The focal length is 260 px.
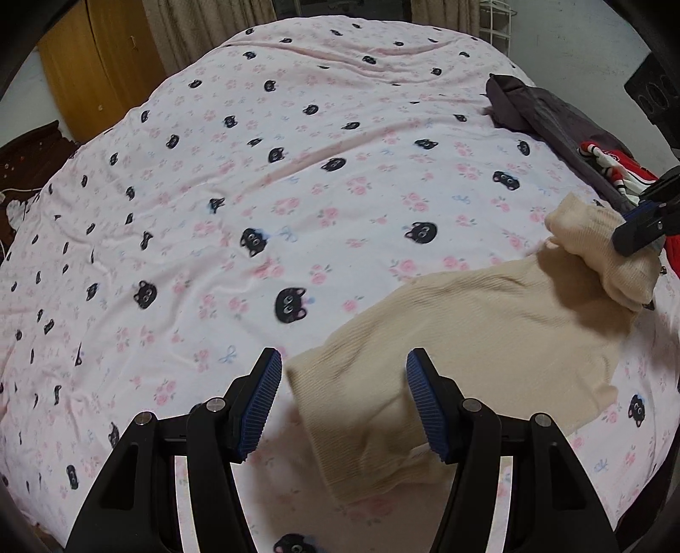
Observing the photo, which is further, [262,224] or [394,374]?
[262,224]

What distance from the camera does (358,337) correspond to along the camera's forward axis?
15.8 cm

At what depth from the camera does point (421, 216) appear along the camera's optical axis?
24.4cm

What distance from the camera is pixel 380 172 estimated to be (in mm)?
274

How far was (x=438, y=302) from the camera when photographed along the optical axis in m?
0.171

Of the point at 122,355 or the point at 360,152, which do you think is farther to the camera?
the point at 360,152

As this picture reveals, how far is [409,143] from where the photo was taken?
313 millimetres

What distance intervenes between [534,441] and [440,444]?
0.031 meters

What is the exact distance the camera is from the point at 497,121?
0.347 metres

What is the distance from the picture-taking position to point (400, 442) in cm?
11.7

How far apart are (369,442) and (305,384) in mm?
49

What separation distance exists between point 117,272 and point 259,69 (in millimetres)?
513

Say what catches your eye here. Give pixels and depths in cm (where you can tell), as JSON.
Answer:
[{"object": "pink cat-print bedsheet", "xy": [297, 170], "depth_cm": 30.4}, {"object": "cream knit sweater", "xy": [488, 323], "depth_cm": 15.9}, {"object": "dark grey garment", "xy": [544, 110]}, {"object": "wooden wardrobe", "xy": [93, 72]}]

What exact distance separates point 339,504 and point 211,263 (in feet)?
0.781

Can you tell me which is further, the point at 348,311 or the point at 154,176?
the point at 154,176

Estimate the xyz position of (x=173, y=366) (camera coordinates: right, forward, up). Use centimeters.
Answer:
(-14.9, 19.0, -6.9)

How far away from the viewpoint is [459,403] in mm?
75

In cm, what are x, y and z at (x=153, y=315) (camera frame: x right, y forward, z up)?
(-19.0, 21.4, -2.8)
